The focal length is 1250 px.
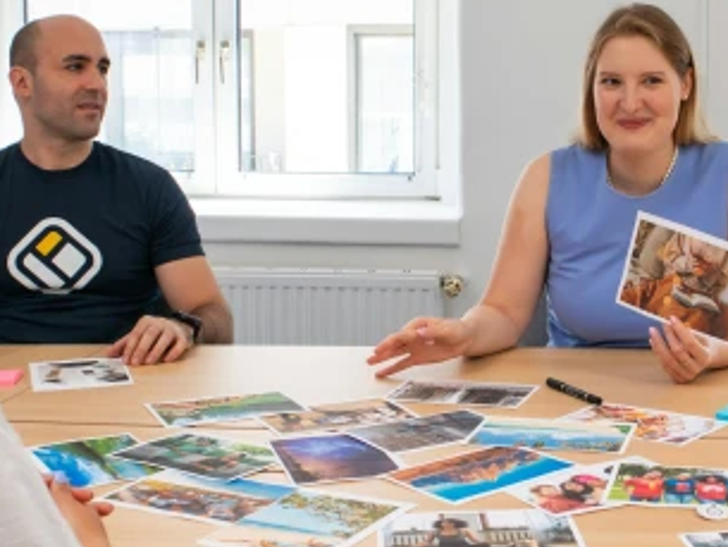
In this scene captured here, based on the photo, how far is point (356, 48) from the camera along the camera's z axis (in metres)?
4.05

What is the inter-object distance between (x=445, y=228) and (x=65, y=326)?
1340 mm

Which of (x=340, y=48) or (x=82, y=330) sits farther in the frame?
(x=340, y=48)

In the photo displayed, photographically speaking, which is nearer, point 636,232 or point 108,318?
point 636,232

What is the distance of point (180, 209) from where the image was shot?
273 cm

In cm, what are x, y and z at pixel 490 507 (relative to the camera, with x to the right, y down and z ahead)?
(15, 27, 146)

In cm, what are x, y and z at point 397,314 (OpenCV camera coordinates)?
(10, 12, 373)

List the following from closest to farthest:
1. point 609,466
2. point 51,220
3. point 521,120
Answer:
point 609,466 → point 51,220 → point 521,120

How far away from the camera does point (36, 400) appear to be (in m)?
2.03

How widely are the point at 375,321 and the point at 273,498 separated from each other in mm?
2237

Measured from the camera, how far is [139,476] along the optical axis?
5.29ft

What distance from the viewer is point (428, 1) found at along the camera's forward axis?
13.0 ft

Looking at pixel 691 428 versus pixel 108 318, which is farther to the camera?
pixel 108 318

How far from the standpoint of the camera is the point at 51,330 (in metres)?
2.68

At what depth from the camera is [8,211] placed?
8.77ft

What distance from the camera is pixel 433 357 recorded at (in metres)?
2.17

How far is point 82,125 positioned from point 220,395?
0.92m

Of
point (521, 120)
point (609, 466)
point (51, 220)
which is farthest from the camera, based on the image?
point (521, 120)

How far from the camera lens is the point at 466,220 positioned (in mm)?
3671

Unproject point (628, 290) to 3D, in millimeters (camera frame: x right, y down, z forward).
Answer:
(470, 30, 2185)

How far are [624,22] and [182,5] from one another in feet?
6.99

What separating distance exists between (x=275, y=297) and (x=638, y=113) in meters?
1.72

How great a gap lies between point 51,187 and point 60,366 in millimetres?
580
